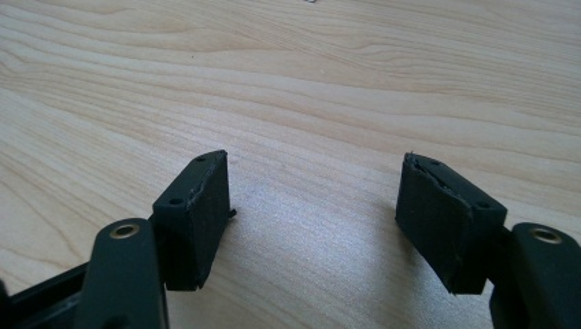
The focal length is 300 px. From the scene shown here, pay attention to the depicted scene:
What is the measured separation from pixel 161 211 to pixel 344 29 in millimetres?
155

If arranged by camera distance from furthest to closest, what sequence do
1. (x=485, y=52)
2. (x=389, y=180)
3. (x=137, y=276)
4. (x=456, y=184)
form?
(x=485, y=52) → (x=389, y=180) → (x=456, y=184) → (x=137, y=276)

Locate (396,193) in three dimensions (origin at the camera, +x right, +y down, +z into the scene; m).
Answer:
(0.040, 0.011, 0.111)

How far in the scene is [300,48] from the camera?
6.43 inches

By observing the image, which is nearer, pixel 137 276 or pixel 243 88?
pixel 137 276

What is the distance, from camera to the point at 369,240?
0.100m

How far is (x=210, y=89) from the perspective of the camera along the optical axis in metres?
0.143

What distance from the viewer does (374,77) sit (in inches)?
5.90

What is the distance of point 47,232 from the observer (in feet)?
0.330

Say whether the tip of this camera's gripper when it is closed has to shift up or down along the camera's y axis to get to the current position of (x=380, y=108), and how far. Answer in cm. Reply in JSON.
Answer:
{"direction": "up", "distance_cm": 3.2}

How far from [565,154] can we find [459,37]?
8.6 centimetres

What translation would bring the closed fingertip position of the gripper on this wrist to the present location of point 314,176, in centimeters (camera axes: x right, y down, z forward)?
(0.1, -0.2, 0.3)

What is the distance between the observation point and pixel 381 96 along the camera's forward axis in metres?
0.142

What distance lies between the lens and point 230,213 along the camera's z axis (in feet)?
0.348

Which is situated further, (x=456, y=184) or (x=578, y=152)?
(x=578, y=152)

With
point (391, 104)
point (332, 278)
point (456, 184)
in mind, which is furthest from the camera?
point (391, 104)

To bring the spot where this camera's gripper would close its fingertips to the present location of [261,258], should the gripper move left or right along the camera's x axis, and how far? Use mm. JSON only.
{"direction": "left", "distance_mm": 18}

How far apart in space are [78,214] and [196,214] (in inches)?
2.59

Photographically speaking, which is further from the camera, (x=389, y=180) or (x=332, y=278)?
(x=389, y=180)

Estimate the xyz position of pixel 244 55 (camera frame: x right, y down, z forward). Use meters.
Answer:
(-0.024, -0.058, 0.159)

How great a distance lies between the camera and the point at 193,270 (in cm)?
6.7

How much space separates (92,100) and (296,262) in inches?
4.72

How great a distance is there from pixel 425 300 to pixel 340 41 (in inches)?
5.33

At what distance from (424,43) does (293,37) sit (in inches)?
2.90

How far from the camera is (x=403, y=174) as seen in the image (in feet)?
0.290

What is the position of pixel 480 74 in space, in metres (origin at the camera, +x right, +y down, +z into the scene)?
(0.098, -0.046, 0.152)

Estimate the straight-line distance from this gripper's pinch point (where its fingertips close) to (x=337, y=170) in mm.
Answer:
12
